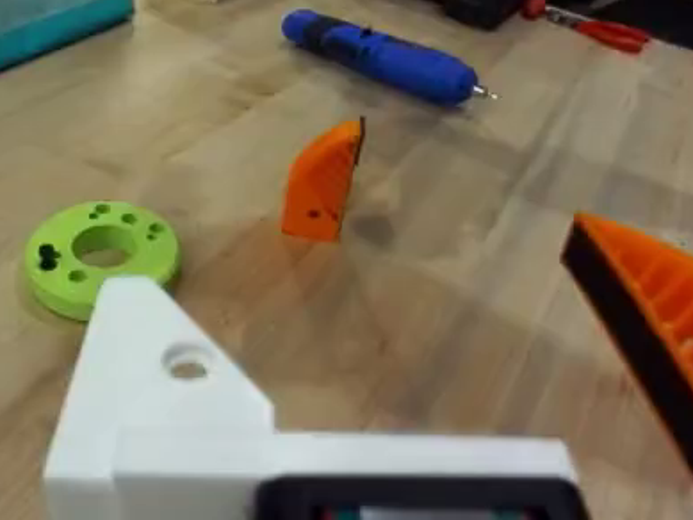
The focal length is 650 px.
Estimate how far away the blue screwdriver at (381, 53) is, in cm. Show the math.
Actual size: about 4.7 cm
Edges: (373, 80), (388, 34)
Size in pixels = sqrt((388 - 373)^2 + (80 - 34)^2) = 48 px
Depth = focal length * actual size / size in pixels = 650 * 4.7 / 48 = 63.6 cm
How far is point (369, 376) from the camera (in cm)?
35.9
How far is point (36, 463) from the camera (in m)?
0.29
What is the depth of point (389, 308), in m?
0.40
